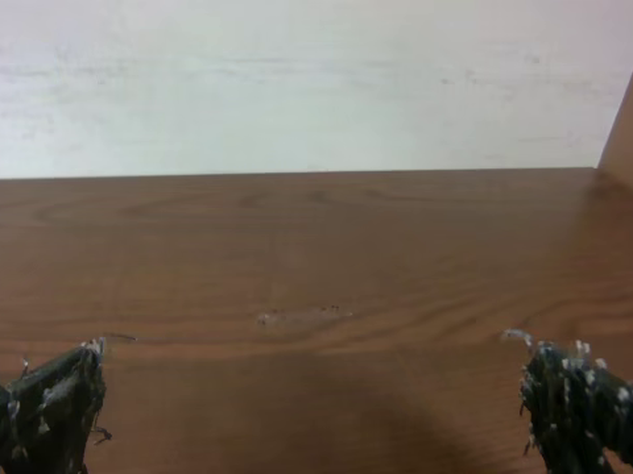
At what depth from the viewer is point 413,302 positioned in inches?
15.39

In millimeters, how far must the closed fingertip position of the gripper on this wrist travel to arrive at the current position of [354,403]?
216

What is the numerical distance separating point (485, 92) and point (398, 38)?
155 millimetres

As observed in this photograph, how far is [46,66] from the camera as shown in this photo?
1.691ft

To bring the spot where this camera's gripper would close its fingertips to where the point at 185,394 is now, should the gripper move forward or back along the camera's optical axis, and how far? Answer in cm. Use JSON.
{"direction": "forward", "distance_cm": 19.8}

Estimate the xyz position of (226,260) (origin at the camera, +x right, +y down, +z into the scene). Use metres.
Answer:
(-0.092, 0.023, 0.434)

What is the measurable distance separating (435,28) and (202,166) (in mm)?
367

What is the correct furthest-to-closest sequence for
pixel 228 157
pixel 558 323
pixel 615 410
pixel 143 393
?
pixel 228 157, pixel 558 323, pixel 143 393, pixel 615 410

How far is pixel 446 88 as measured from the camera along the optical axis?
60.5 centimetres

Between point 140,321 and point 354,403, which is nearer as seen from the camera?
point 354,403

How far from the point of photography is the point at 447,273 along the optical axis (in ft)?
1.421

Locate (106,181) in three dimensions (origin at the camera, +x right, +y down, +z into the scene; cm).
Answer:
(-29.3, -7.8, 58.4)

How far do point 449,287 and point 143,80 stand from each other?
0.447 meters

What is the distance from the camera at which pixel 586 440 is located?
0.256 ft

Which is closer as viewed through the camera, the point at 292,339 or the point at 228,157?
the point at 292,339

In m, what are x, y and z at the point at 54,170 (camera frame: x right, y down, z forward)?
(-0.365, -0.093, 0.582)

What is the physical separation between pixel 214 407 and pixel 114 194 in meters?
0.371

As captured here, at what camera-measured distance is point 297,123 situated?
598mm

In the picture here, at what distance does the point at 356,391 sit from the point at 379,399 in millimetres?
16

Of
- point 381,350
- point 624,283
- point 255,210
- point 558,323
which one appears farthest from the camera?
point 255,210

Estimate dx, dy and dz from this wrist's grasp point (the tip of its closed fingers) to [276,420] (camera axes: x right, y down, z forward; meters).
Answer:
(-0.023, 0.086, 0.184)

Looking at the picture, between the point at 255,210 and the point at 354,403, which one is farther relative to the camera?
the point at 255,210

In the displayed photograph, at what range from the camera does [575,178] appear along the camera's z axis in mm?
665

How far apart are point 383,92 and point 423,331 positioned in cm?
36.5

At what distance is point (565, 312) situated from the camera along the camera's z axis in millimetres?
387

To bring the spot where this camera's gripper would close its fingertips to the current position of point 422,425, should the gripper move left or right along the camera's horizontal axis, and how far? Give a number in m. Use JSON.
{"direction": "right", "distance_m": 0.072}

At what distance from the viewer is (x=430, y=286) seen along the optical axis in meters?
0.412
